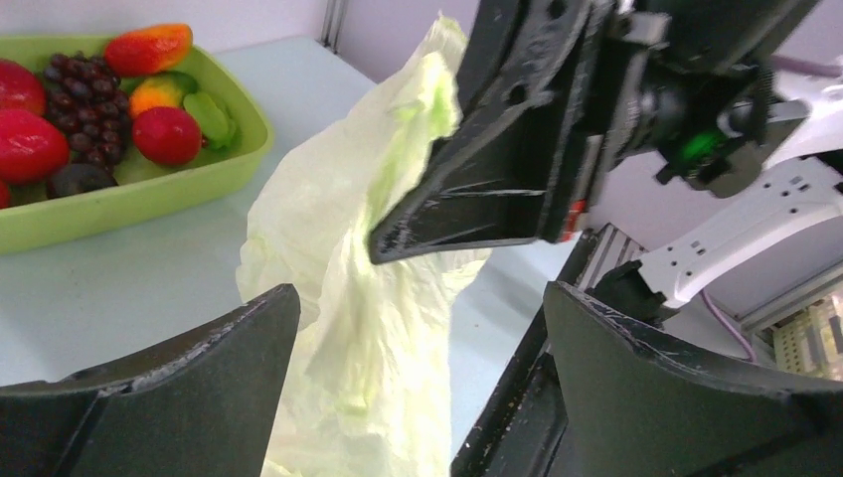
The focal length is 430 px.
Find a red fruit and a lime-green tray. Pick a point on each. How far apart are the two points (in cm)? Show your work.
Red fruit: at (33, 143), depth ≈ 43.9 cm
Lime-green tray: at (159, 191), depth ≈ 45.5 cm
Offset in the image plane ≈ 13.0 cm
Depth offset = 45.5 − 43.9 = 1.6 cm
Distance = √(offset in the image plane² + depth offset²) = √(13.0² + 1.6²) = 13.1 cm
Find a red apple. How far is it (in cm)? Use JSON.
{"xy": [22, 89], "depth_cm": 48.1}
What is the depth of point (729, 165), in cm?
24.8
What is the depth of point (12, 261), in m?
0.416
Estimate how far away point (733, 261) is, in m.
0.454
